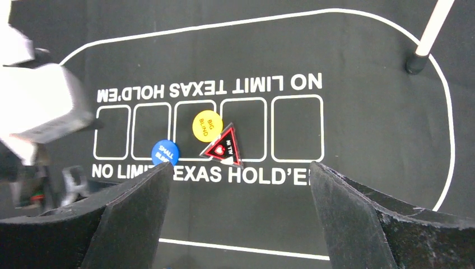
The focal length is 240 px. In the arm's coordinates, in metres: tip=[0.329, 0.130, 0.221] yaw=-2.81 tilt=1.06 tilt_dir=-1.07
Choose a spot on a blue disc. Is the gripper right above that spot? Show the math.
Blue disc: at (165, 152)
Going straight down, the gripper lands at: (281, 187)
Offset right in the image ≈ -0.180 m
Offset up in the image ≈ 0.055 m
Image right, in the arm's axes = (cos(yaw), sin(yaw)) = (cos(-2.81), sin(-2.81)) = (-0.946, -0.326)
Image up, in the arm's axes = (-sin(yaw), cos(yaw)) = (0.326, -0.946)
Move = offset right * image right + offset up * image up = -0.180 * (-0.946, -0.326) + 0.055 * (0.326, -0.946) = (0.188, 0.007) m
Target = tip + move = (0.329, 0.130) + (0.188, 0.007) = (0.517, 0.137) m
Length of the move = sqrt(0.188^2 + 0.007^2) = 0.188 m
Lined up (within 0.02 m)? 0.188 >= 0.02, so no
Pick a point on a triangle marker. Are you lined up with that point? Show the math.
Triangle marker: at (222, 149)
Going straight down, the gripper lands at: (281, 187)
Offset right in the image ≈ -0.084 m
Offset up in the image ≈ 0.054 m
Image right, in the arm's axes = (cos(yaw), sin(yaw)) = (cos(-2.81), sin(-2.81)) = (-0.946, -0.326)
Image up, in the arm's axes = (-sin(yaw), cos(yaw)) = (0.326, -0.946)
Move = offset right * image right + offset up * image up = -0.084 * (-0.946, -0.326) + 0.054 * (0.326, -0.946) = (0.097, -0.024) m
Target = tip + move = (0.329, 0.130) + (0.097, -0.024) = (0.426, 0.106) m
Length of the move = sqrt(0.097^2 + (-0.024)^2) = 0.100 m
Lined up (within 0.02 m)? 0.100 >= 0.02, so no
